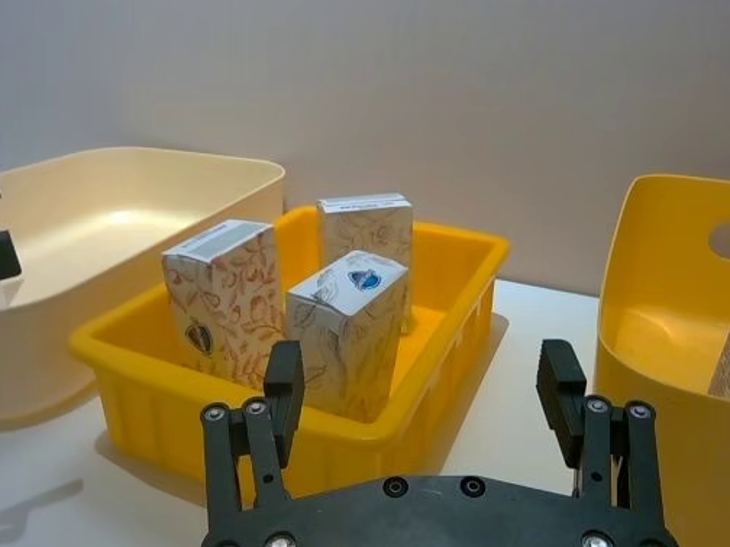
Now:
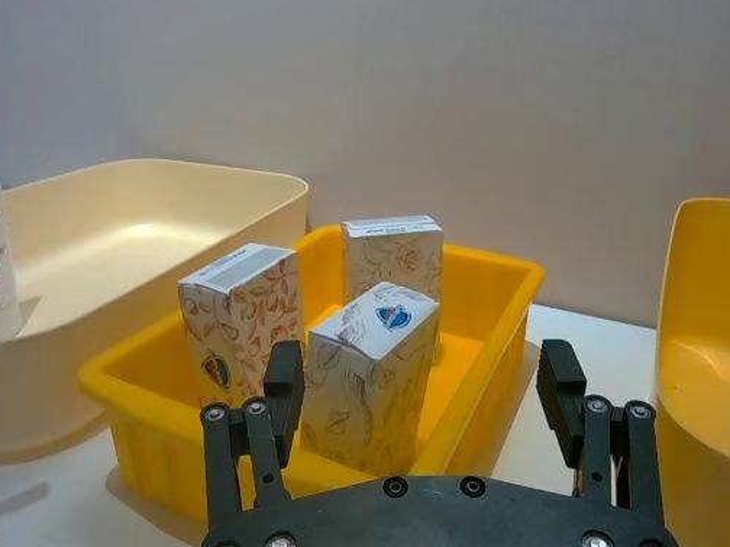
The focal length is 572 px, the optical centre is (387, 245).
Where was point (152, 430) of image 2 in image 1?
[141, 386]
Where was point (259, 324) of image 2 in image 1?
[240, 293]
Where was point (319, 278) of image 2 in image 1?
[296, 256]
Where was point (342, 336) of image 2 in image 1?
[317, 296]
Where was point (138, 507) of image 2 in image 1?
[127, 465]
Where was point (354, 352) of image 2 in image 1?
[328, 309]
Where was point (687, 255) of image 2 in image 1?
[641, 228]
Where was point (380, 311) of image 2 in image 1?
[352, 275]
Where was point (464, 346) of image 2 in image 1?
[432, 316]
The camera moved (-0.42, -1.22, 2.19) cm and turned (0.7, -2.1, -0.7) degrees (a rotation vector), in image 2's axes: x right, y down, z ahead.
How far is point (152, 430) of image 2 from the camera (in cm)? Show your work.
In image 1: (141, 386)
Lens distortion: small
Without the rotation = (141, 386) rotated by (-0.7, 2.1, 0.7) degrees = (163, 388)
Shift in y = 388 - 430 = -42 px
Pixels from centre = 388 - 245 = 143 px
Depth = (focal length * move down - pixels from centre * move ahead) / shift = (572 * (-1.22) - 143 * 2.19) / (-42) = (-697.84 - 313.17) / (-42) = -1011.01 / (-42) = 24.1 cm
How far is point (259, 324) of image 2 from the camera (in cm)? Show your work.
In image 1: (240, 293)
Lens distortion: small
Without the rotation = (240, 293) rotated by (-0.7, 2.1, 0.7) degrees = (261, 298)
Shift in y = 298 - 324 = -26 px
Pixels from centre = 298 - 245 = 53 px
Depth = (focal length * move down - pixels from centre * move ahead) / shift = (572 * (-1.22) - 53 * 2.19) / (-26) = (-697.84 - 116.07) / (-26) = -813.91 / (-26) = 31.3 cm
